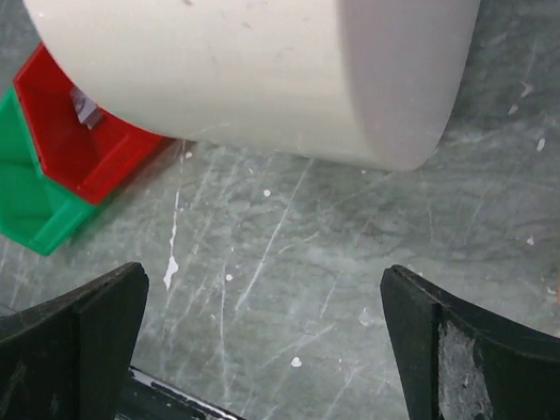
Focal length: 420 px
Quick one: the point at <464, 329> or the point at <33, 151>, which is farther out from the camera?
the point at <33, 151>

Let me know whether the point at <257, 128> is farther from the camera than 34 centimetres. (yes/no)
no

the point at <252, 100> further from lens than the point at <233, 173>
(yes/no)
no

Range to the point at <111, 354> in centimeters?
approx. 11.6 centimetres

